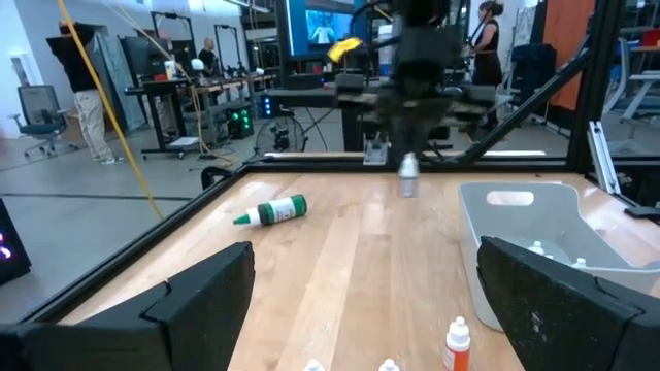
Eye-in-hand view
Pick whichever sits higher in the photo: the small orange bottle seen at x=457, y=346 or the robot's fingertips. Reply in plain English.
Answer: In the photo, the robot's fingertips appear higher than the small orange bottle seen at x=457, y=346.
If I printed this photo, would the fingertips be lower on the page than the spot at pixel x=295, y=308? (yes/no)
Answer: No.
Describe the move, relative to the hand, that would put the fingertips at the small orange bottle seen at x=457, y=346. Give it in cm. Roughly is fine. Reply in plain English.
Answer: The gripper-frame move from the fingertips to the small orange bottle seen at x=457, y=346 is 9 centimeters to the right, 15 centimeters down and 11 centimeters forward.
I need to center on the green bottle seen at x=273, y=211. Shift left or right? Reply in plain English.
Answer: To line up with the green bottle seen at x=273, y=211, the gripper must shift left.
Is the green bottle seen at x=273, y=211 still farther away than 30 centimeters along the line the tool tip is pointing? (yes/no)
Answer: yes
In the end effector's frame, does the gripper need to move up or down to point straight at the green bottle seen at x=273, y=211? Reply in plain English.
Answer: In the gripper's own frame, the vertical direction toward the green bottle seen at x=273, y=211 is down.
